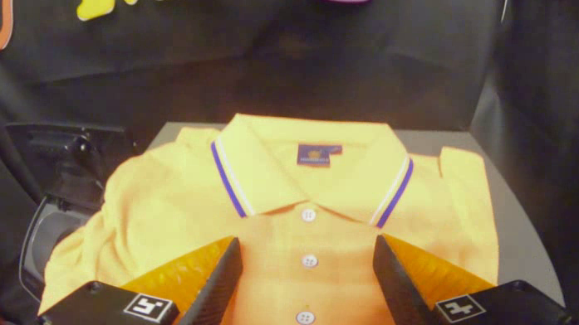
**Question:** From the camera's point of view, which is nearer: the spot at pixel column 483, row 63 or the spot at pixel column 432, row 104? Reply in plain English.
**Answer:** The spot at pixel column 483, row 63 is closer to the camera.

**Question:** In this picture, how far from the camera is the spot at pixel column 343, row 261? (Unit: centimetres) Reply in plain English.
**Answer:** Around 14.2 centimetres.

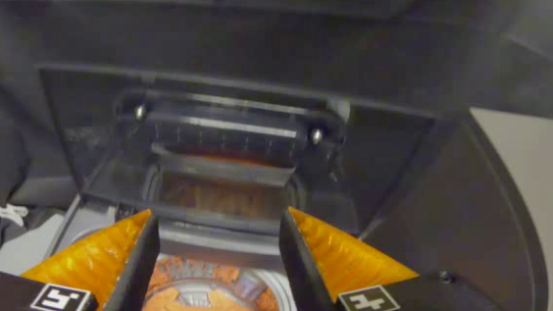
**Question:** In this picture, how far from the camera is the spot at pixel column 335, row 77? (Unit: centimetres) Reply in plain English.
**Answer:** Around 59.5 centimetres.

